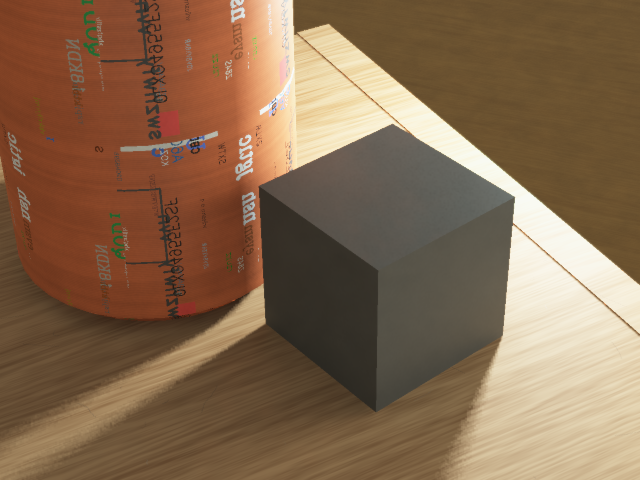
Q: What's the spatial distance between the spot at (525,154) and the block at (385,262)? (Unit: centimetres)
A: 288.4 centimeters
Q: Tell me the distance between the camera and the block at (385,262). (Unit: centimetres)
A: 34.2 centimeters
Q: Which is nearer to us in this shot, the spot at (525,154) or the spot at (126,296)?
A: The spot at (126,296)
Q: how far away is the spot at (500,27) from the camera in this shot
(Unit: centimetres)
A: 368.6 centimeters
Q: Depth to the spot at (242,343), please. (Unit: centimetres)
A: 39.3 centimeters
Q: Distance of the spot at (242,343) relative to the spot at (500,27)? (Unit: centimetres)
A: 339.0 centimeters
